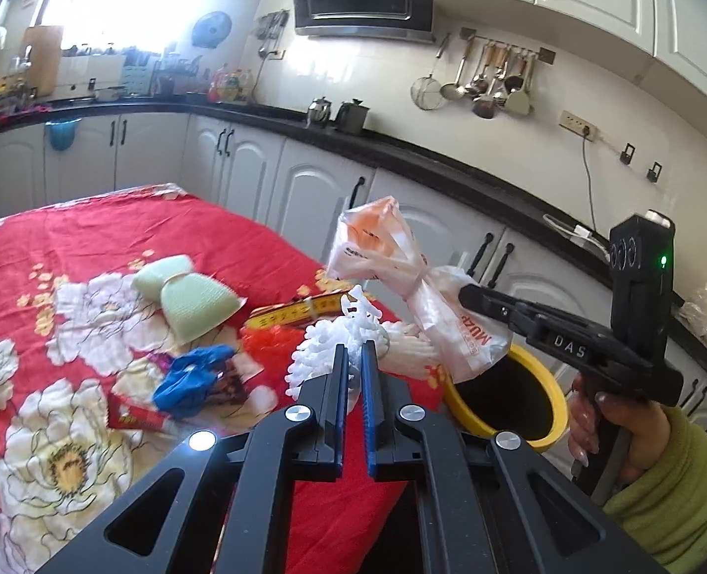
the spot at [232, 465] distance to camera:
0.064 m
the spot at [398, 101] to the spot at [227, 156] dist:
0.835 m
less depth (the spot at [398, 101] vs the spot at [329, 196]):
The spot at [329, 196]
